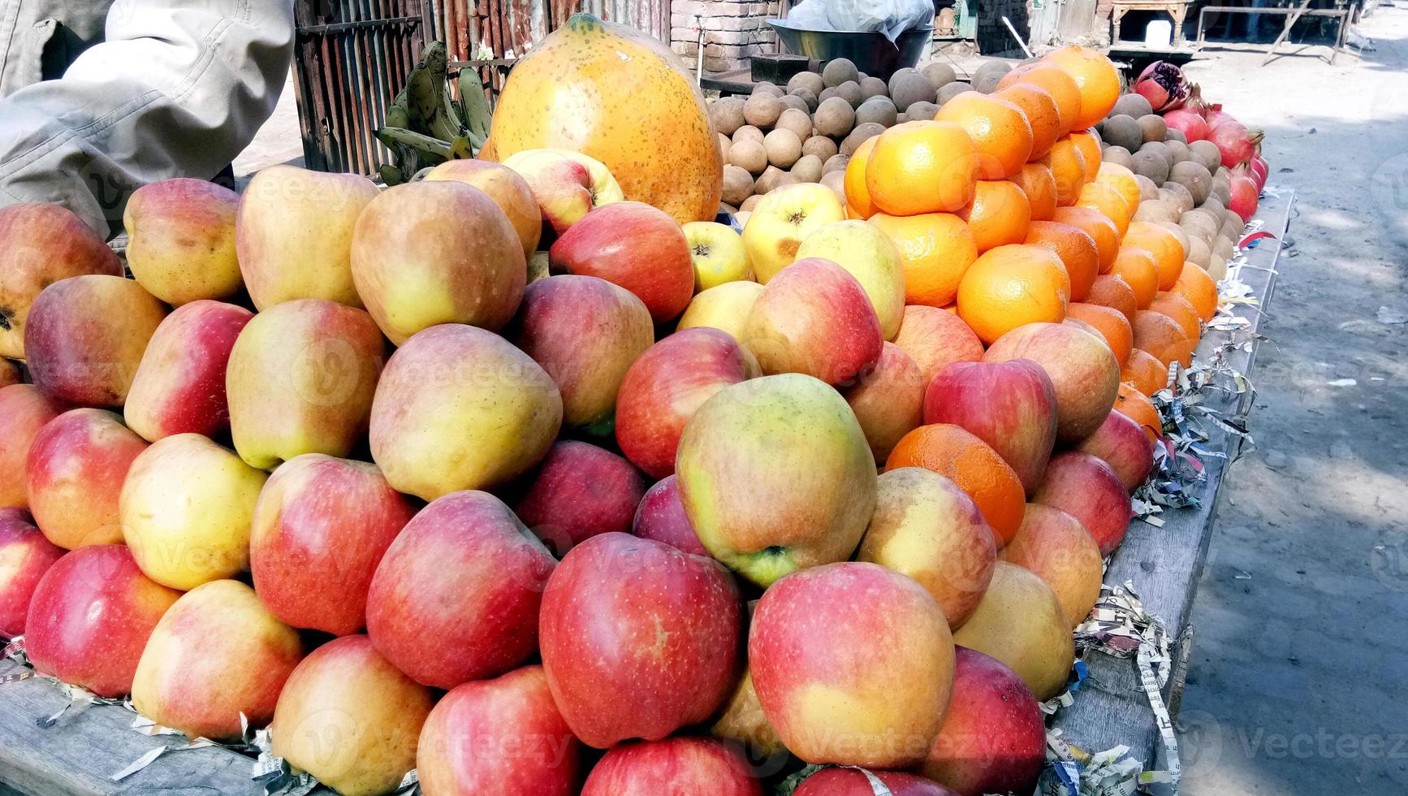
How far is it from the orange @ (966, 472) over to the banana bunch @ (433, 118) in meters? approx 0.609 metres
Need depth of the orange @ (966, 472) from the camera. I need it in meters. I'd estimate 0.496 metres.
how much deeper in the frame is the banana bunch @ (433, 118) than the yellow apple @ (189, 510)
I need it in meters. The gap is 0.467 metres.
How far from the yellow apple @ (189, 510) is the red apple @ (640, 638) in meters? roughly 0.207 metres
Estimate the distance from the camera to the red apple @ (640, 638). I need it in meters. The red apple @ (640, 638) sits about 0.373 metres away.
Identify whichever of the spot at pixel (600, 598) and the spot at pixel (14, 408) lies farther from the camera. Probably the spot at pixel (14, 408).
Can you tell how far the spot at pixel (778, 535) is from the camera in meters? Depth: 0.402 metres.
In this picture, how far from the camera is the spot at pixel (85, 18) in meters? The camera is 0.769 metres from the spot at pixel (85, 18).
